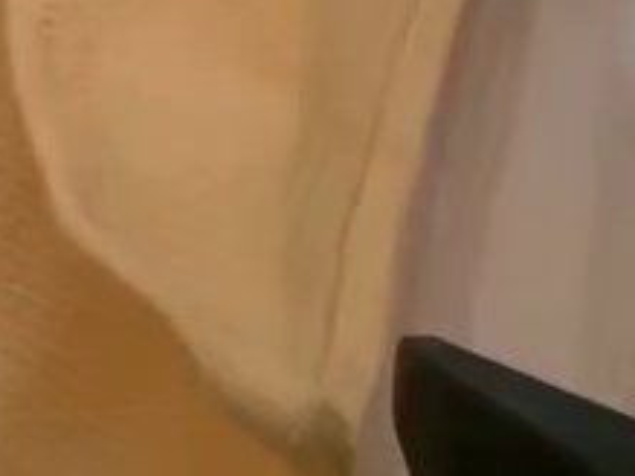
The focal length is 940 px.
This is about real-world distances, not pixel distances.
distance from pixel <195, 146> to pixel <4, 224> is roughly 0.045 m
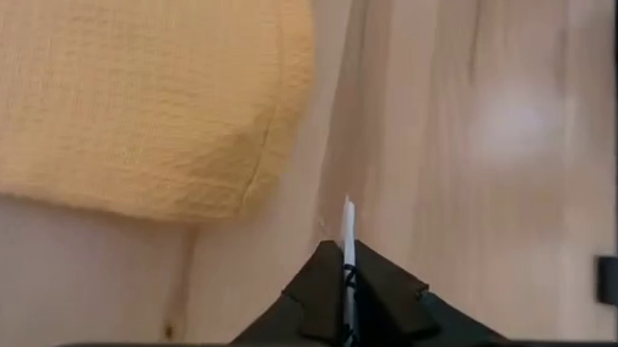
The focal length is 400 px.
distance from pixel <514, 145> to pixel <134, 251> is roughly 0.192 m
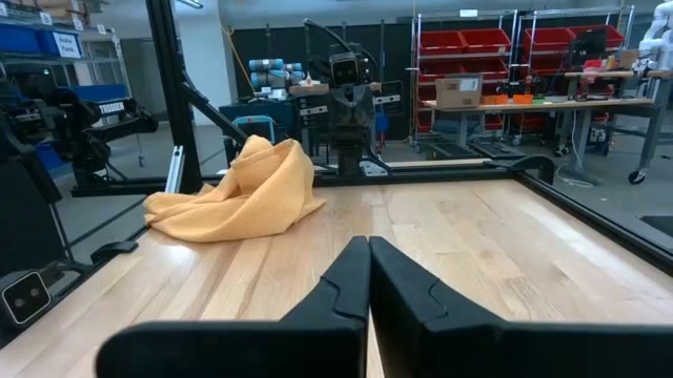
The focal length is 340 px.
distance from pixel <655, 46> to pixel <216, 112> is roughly 3.682 m
